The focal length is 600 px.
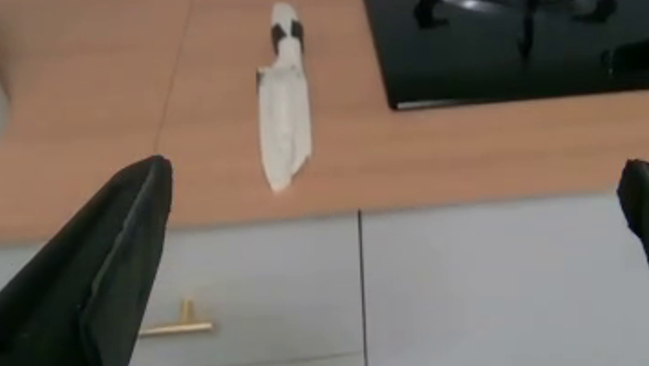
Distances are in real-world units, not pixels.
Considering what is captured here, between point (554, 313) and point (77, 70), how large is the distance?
51.6 centimetres

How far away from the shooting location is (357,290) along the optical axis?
528mm

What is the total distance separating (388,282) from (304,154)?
0.504 feet

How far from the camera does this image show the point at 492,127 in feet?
1.510

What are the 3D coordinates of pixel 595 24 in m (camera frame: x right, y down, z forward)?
(0.264, -0.154, 0.567)

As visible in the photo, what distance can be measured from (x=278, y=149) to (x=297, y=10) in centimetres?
23.6

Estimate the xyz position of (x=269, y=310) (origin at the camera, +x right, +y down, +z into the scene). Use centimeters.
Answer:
(-4.8, 11.4, 53.8)

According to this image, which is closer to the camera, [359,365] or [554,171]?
[554,171]

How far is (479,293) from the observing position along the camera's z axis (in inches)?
21.41

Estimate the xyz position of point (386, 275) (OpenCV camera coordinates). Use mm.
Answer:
(54, 80, 514)

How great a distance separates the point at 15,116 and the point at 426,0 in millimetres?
401

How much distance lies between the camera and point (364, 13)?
0.608 meters

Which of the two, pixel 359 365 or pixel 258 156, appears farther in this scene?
pixel 359 365

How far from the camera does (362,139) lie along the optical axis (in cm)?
46.0

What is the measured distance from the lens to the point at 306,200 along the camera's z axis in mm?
419

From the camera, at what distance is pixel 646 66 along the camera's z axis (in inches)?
20.32

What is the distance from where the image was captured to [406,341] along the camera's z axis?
0.603 metres

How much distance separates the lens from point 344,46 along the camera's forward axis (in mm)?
561

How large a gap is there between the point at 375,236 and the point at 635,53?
299 mm

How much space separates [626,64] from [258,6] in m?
0.366
